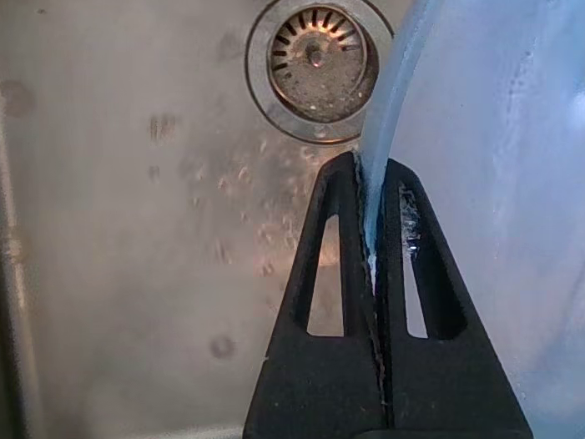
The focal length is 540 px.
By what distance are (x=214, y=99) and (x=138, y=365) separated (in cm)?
19.8

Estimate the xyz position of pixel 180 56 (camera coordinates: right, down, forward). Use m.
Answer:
(-0.078, -0.115, 0.379)

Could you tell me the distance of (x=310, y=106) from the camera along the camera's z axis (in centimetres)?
39.7

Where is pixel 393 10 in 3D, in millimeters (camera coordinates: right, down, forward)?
(74, -154, 390)

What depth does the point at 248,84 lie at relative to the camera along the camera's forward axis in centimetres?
38.8

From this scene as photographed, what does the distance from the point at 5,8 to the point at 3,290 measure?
18.7 centimetres

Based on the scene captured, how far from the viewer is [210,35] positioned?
38.0 cm

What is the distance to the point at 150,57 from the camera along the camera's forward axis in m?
0.376

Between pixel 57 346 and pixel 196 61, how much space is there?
222mm

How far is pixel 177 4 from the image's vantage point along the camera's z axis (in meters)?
0.373

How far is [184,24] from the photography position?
37.6cm

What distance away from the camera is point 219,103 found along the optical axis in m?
0.386

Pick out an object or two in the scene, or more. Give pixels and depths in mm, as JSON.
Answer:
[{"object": "drain strainer", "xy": [315, 60], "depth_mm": 393}]

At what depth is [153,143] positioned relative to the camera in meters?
0.382

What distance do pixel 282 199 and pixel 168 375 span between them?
0.500 ft
